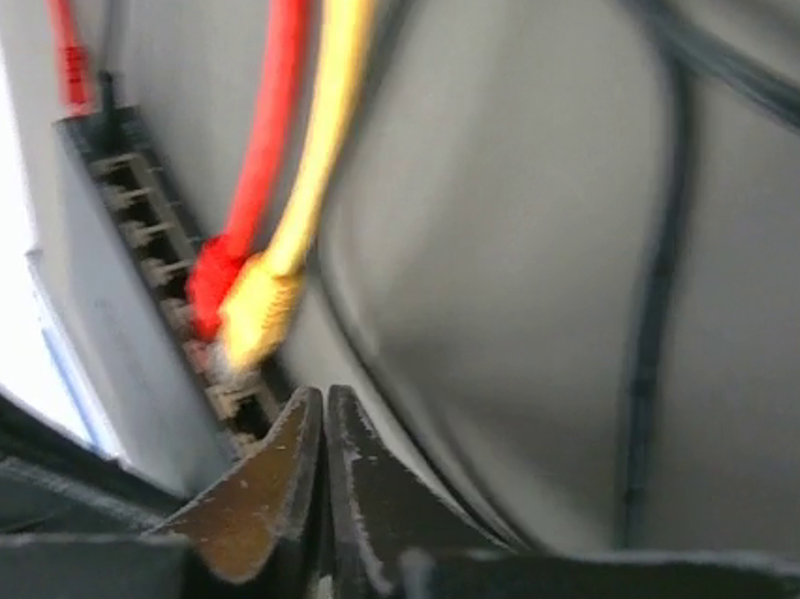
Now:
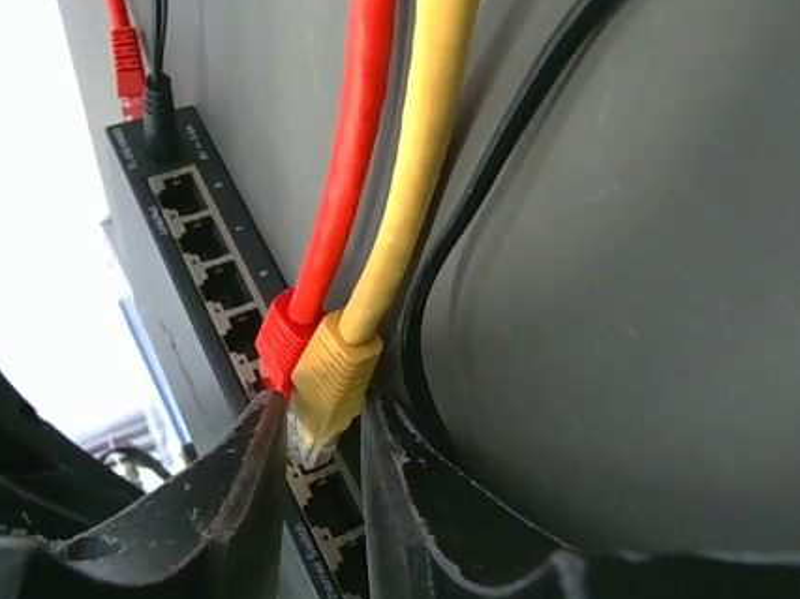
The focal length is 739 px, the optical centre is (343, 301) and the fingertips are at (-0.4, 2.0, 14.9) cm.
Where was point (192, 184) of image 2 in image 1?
[130, 169]
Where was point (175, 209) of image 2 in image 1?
[119, 185]
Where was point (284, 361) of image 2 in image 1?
[215, 295]
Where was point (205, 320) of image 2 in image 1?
[142, 275]
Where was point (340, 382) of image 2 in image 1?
[268, 310]
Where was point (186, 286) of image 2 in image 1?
[126, 249]
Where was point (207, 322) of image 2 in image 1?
[144, 277]
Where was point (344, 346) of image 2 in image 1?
[272, 278]
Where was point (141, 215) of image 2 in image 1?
[87, 191]
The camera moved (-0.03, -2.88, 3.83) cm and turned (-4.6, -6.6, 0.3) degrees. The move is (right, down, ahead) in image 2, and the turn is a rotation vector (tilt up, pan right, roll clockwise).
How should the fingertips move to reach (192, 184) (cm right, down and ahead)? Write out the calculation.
Match in image 1: (130, 169)
Lens distortion: small
Corrected for the turn = (130, 169) rotated by (4.6, 6.6, -0.3) degrees = (216, 112)
Shift in y = 112 - 184 = -72 px
Pixels from centre = 112 - 301 = -189 px
Depth = (focal length * move down - pixels from centre * move ahead) / shift = (739 * (-2.88) - (-189) * 3.83) / (-72) = (-2128.32 - (-723.87)) / (-72) = -1404.45 / (-72) = 19.5 cm
Right of the camera = (x - centre x) * depth / focal length = (192 - 343) * 19.5 / 739 = -4.0 cm
Down from the camera = (y - centre y) * depth / focal length = (184 - 301) * 19.5 / 739 = -3.1 cm
From the fingertips = (right, down, depth) - fingertips = (-4.0, -3.1, 19.5) - (-0.4, 2.0, 14.9) = (-3.6, -5.1, 4.6) cm
Between the fingers? no
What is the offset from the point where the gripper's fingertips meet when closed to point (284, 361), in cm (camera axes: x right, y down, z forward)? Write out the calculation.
Match in image 1: (215, 295)
Lens distortion: small
Corrected for the turn = (215, 295) rotated by (4.6, 6.6, -0.3) degrees = (301, 236)
Shift in y = 236 - 361 = -125 px
Pixels from centre = 236 - 301 = -65 px
Depth = (focal length * move down - pixels from centre * move ahead) / shift = (739 * (-2.88) - (-65) * 3.83) / (-125) = (-2128.32 - (-248.95)) / (-125) = -1879.37 / (-125) = 15.0 cm
Right of the camera = (x - centre x) * depth / focal length = (284 - 343) * 15.0 / 739 = -1.2 cm
Down from the camera = (y - centre y) * depth / focal length = (361 - 301) * 15.0 / 739 = 1.2 cm
From the fingertips = (right, down, depth) - fingertips = (-1.2, 1.2, 15.0) - (-0.4, 2.0, 14.9) = (-0.8, -0.8, 0.1) cm
Between the fingers? maybe
